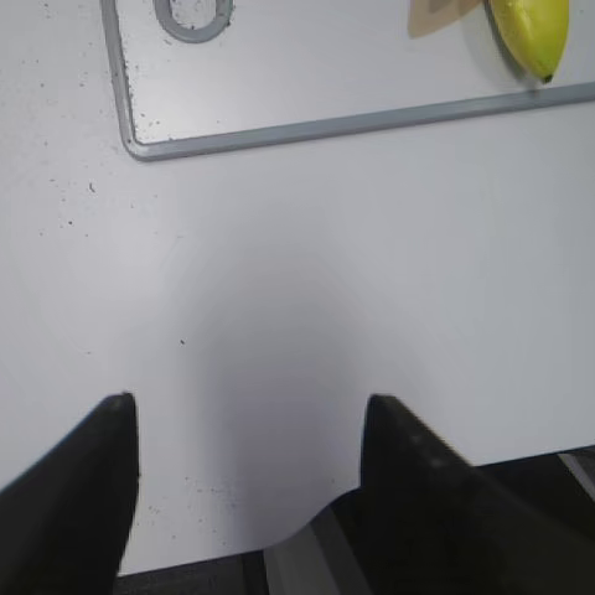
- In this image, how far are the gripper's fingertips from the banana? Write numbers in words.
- Twenty-eight centimetres
